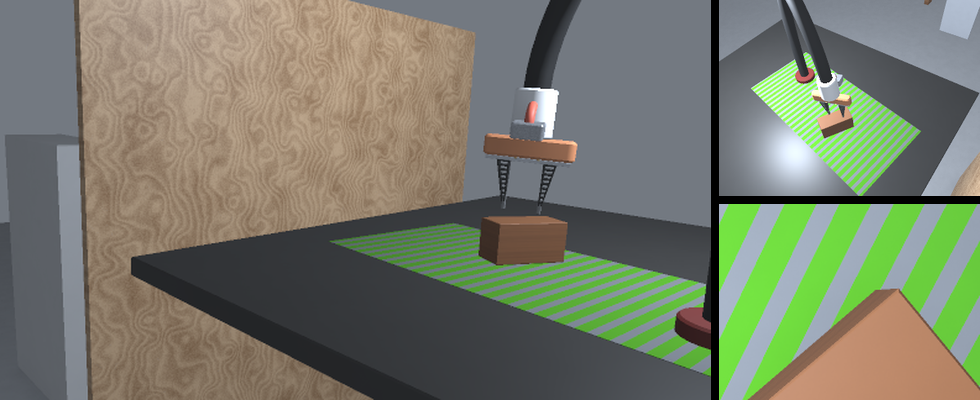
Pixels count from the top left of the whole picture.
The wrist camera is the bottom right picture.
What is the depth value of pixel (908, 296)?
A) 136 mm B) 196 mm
B)
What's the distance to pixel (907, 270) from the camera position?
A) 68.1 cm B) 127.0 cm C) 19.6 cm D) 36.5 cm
C)
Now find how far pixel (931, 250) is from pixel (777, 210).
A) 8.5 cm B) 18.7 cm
A)
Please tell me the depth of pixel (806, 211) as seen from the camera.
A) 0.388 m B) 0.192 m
B)
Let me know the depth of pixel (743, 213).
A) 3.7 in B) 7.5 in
B)
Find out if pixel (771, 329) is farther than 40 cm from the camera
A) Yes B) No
B)
